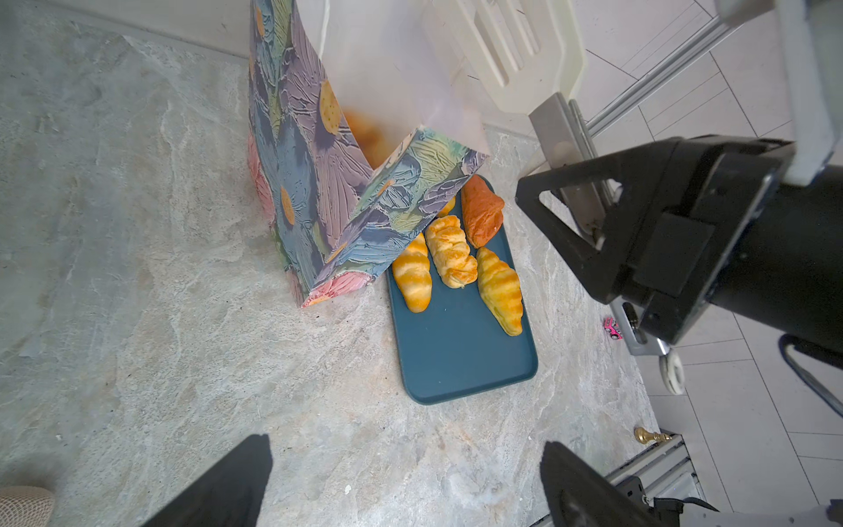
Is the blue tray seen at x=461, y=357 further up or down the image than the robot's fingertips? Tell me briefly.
In the image, the blue tray seen at x=461, y=357 appears further up.
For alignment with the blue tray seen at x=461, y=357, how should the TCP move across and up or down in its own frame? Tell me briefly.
The gripper should go 8.9 centimetres right and 22.5 centimetres down.
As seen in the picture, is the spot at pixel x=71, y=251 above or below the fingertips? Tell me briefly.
The spot at pixel x=71, y=251 appears above the fingertips in the picture.
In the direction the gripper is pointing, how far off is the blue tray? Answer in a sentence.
Only counting the approach direction, the blue tray is forward of the fingertip plane by 30.3 centimetres.
